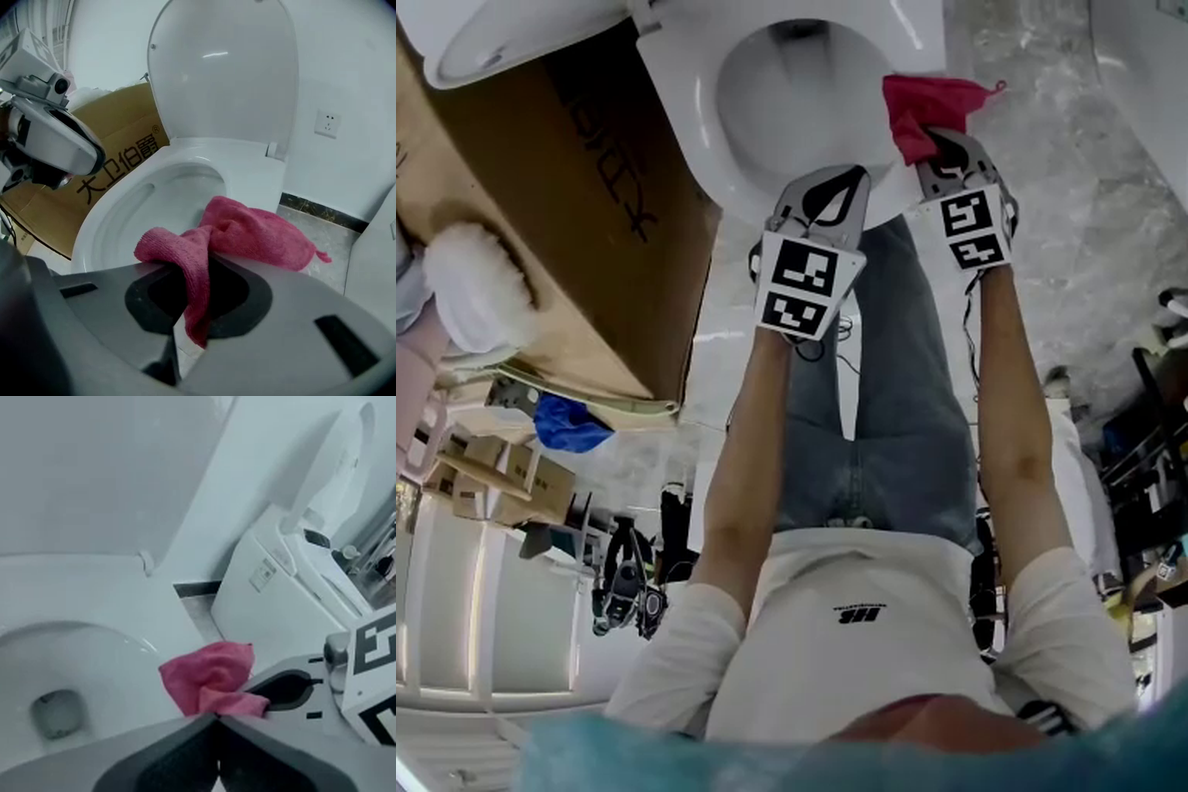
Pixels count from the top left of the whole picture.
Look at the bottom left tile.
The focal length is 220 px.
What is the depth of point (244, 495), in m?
0.69
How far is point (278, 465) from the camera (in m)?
0.66
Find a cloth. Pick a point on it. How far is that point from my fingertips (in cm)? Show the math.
Where the fingertips would meet: pixel (224, 707), depth ~ 11.0 cm
Cloth: pixel (207, 676), depth ~ 22.7 cm
Forward = object depth - fingertip depth = 22.7 - 11.0 = 11.7 cm
Right of the fingertips ~ -1.0 cm
Down from the fingertips ~ 2.2 cm
Distance = sqrt(forward**2 + right**2 + down**2) = sqrt(11.7**2 + (-1.0)**2 + 2.2**2) = 11.9 cm
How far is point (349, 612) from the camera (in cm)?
60.6
